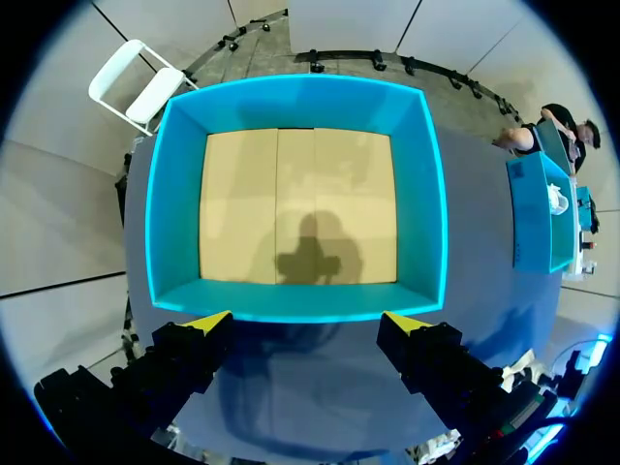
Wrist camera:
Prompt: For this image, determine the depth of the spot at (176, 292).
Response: 245 millimeters

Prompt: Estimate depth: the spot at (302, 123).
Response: 323 millimeters

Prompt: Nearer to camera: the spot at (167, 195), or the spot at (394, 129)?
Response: the spot at (167, 195)

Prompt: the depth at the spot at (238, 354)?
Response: 343 millimeters

